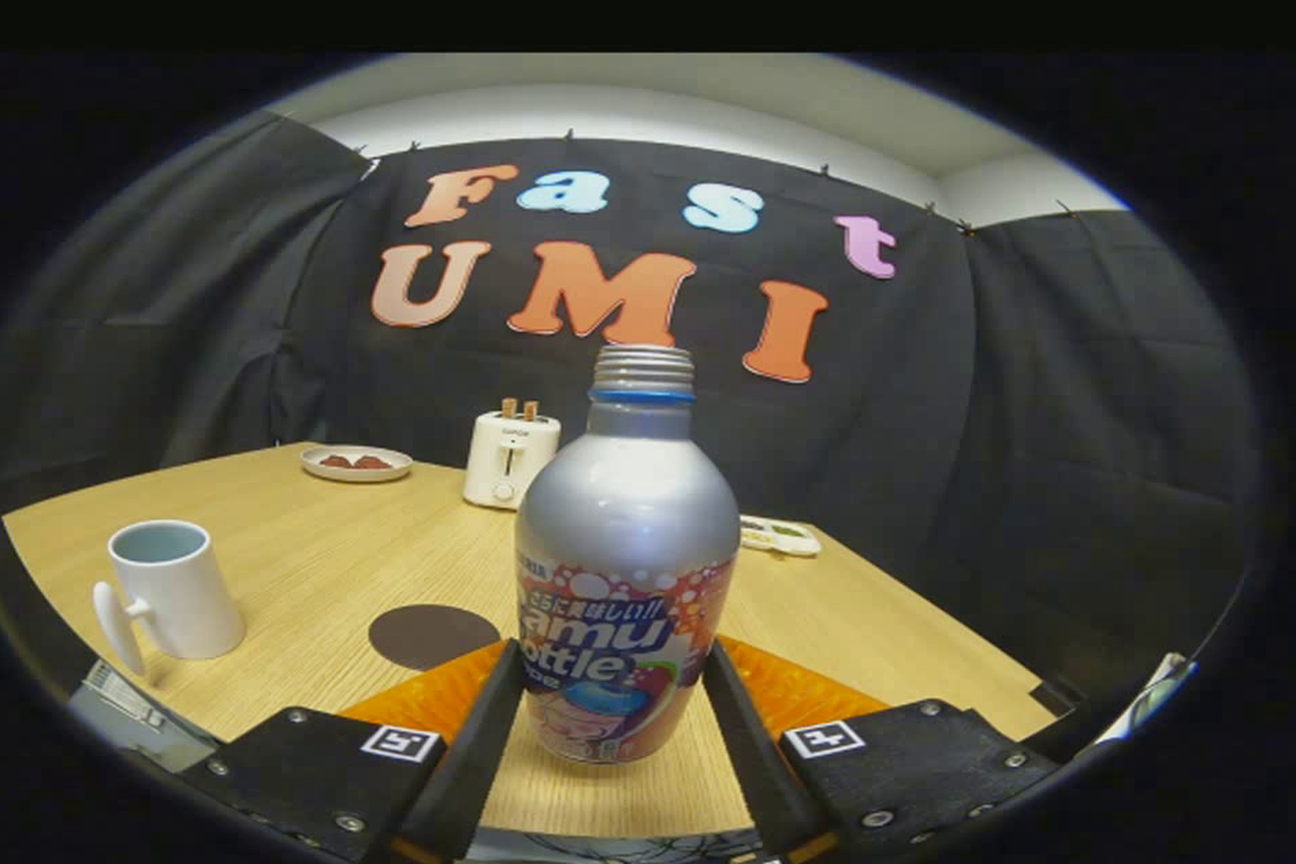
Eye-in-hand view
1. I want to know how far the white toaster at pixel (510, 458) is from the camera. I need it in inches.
24.7 in
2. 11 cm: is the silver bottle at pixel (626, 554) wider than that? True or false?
False
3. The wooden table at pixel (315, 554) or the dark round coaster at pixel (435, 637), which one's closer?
The dark round coaster
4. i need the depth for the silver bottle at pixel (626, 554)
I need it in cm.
10.6 cm
